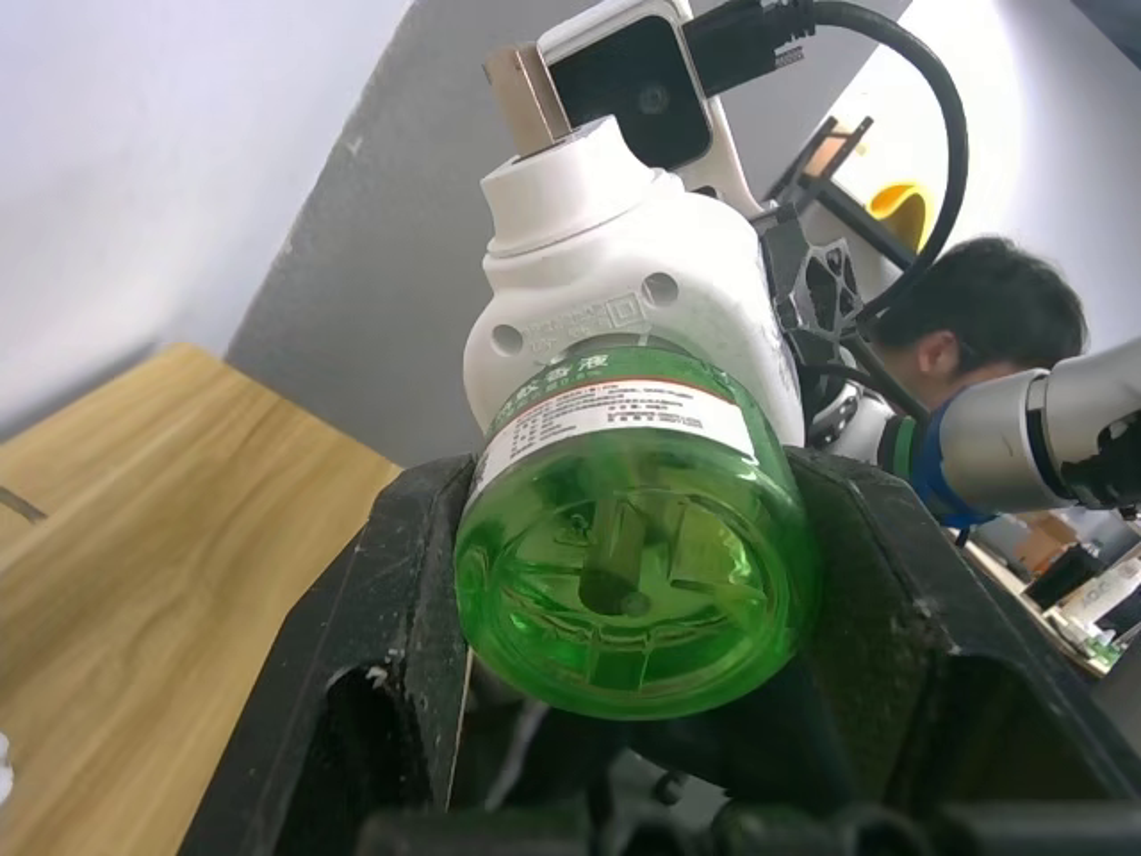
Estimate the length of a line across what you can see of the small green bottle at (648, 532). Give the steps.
Actual size ≈ 3.9 cm
Endpoints: (459, 532), (810, 532)
Size in pixels = 810 - 459 = 351 px
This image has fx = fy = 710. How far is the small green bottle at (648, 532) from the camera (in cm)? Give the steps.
Distance = focal length × actual size / size in pixels = 710 × 3.9 / 351 = 7.9 cm
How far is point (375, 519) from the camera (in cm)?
7.8
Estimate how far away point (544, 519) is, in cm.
8.0
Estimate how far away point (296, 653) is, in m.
0.061
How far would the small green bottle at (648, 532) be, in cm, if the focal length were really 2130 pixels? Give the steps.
Distance = focal length × actual size / size in pixels = 2130 × 3.9 / 351 = 23.7 cm
